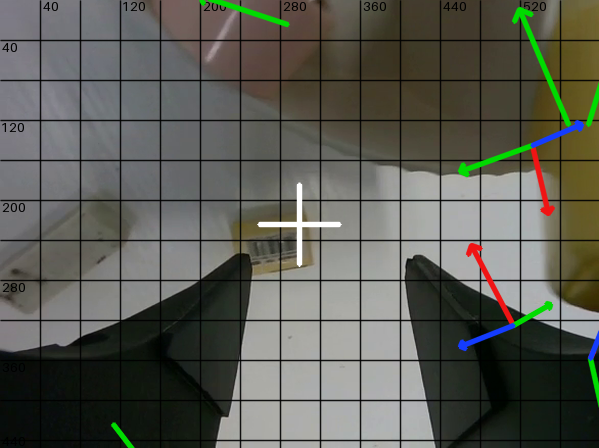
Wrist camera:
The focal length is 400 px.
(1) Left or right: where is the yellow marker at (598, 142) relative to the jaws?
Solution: right
